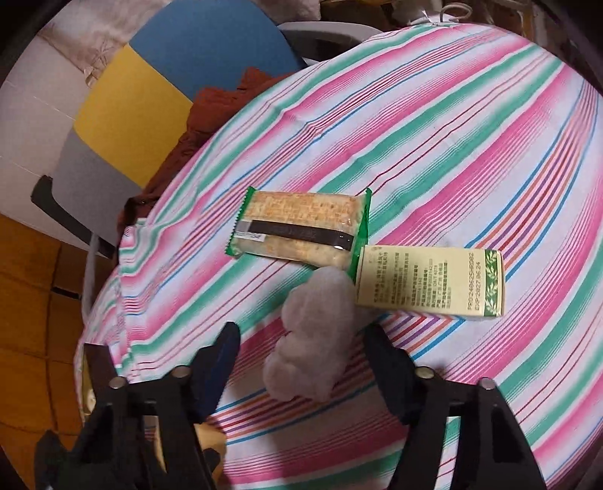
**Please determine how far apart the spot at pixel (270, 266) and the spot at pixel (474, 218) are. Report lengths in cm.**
About 14.5 cm

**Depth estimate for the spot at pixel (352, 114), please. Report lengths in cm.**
About 17.6 cm

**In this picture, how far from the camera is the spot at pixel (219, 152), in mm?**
About 245 mm

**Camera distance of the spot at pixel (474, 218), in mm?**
About 111 mm

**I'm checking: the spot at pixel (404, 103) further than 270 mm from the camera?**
No

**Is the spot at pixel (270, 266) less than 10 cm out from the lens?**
No

